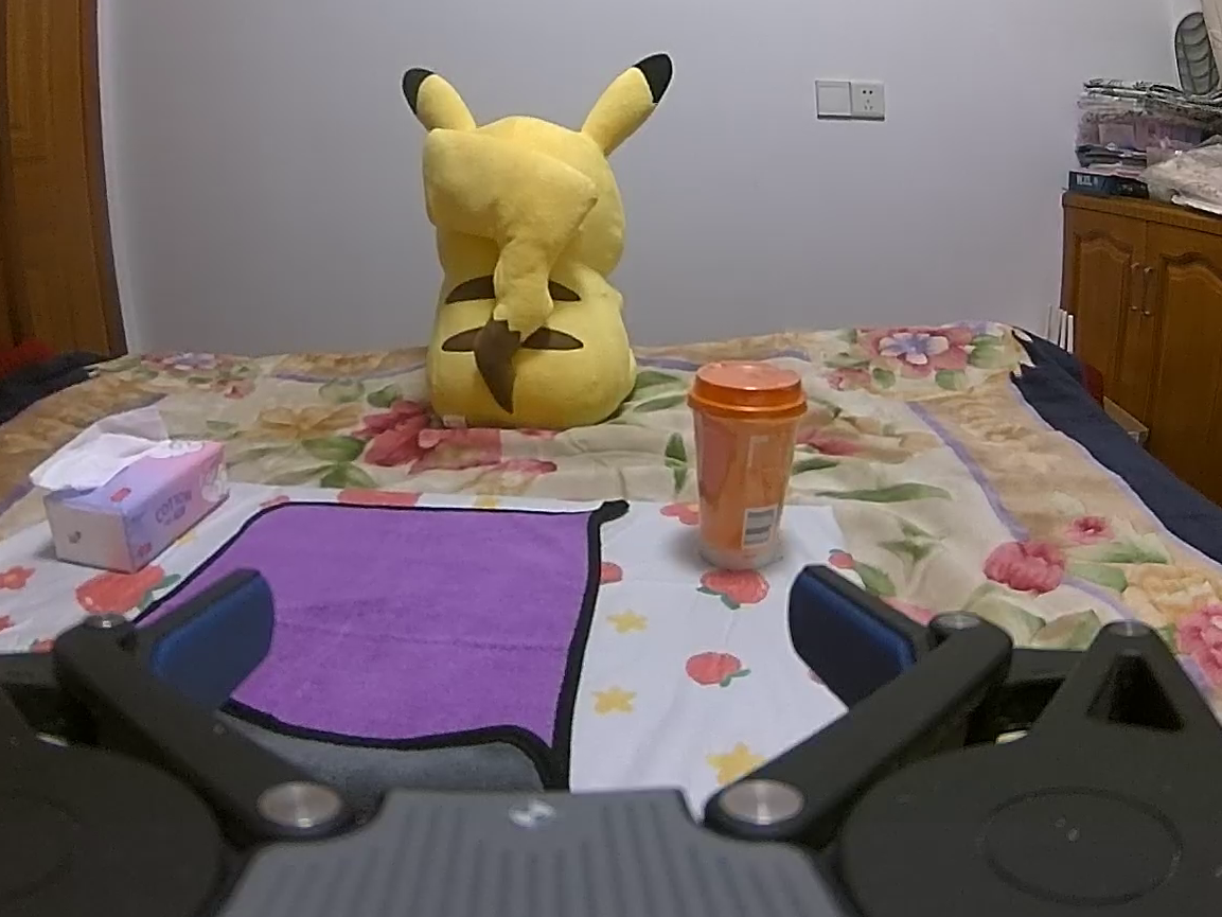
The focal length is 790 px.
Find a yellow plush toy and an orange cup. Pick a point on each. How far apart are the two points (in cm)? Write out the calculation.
Yellow plush toy: at (521, 194), depth ≈ 80.7 cm
Orange cup: at (745, 405), depth ≈ 49.8 cm
Offset across the image ≈ 26.3 cm
Depth offset = 80.7 − 49.8 = 30.9 cm
Distance = √(offset across the image² + depth offset²) = √(26.3² + 30.9²) = 40.6 cm
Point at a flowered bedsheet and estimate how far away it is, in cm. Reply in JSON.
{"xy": [957, 500], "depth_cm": 62.8}
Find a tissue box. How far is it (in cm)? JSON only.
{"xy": [121, 525], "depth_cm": 52.8}
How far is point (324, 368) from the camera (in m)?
1.163
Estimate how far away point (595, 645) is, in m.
0.455
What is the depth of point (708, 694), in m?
0.401
